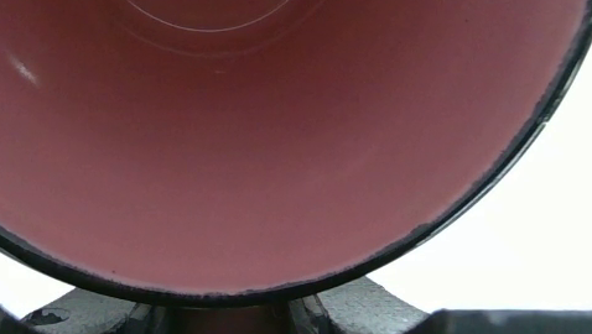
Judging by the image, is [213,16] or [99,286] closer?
[99,286]

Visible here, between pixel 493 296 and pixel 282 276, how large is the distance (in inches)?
7.93

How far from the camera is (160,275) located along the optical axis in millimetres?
69

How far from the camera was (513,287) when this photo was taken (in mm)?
246

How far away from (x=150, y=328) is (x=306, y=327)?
19 mm

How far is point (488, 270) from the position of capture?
24.0 cm

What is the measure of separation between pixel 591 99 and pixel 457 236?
72 mm

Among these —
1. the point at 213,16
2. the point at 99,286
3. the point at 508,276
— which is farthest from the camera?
the point at 508,276

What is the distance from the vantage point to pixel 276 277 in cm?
7.0

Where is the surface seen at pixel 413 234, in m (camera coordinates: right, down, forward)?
(0.015, 0.008, 0.070)

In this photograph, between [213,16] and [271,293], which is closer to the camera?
[271,293]

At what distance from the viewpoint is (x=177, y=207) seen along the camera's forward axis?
0.08 meters

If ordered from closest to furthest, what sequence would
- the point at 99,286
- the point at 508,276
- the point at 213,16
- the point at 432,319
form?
the point at 432,319, the point at 99,286, the point at 213,16, the point at 508,276

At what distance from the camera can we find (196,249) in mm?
74

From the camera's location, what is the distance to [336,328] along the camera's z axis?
6.8cm

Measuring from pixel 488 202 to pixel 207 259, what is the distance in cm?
17.6

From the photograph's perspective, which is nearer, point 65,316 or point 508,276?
point 65,316

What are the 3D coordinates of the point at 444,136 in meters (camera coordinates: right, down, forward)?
(0.021, -0.004, 0.078)

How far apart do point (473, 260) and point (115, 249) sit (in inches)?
7.70

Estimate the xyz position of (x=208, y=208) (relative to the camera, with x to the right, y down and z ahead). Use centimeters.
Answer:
(-1.4, 0.6, 8.2)

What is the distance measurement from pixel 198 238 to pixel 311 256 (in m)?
0.02

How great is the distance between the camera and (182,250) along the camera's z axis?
0.242ft

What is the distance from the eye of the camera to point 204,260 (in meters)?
0.07
